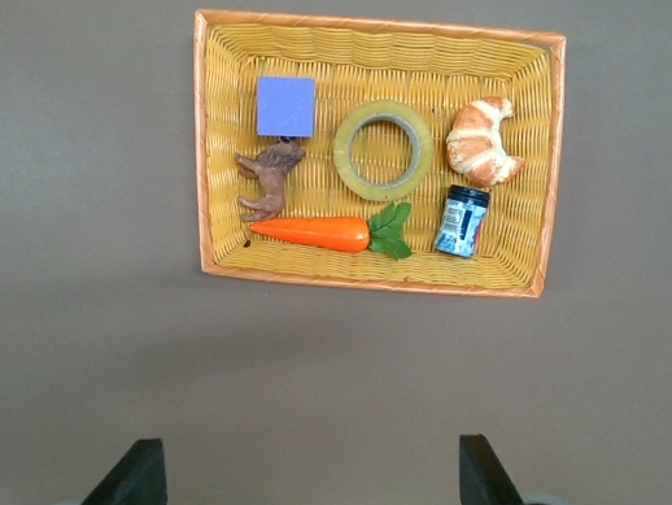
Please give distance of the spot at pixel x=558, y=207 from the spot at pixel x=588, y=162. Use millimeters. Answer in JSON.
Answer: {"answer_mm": 62}
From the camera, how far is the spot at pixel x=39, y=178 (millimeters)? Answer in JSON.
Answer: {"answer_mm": 627}
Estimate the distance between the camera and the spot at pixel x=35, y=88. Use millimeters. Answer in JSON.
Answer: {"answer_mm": 610}
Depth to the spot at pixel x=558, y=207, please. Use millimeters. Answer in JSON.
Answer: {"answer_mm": 608}
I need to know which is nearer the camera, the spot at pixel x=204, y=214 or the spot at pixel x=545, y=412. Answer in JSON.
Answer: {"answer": "spot at pixel x=204, y=214"}
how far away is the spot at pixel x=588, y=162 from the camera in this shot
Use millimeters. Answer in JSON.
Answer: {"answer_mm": 598}
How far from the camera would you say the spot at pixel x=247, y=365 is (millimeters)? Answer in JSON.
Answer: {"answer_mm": 656}
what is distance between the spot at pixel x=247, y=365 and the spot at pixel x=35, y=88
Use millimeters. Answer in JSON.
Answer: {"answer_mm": 425}
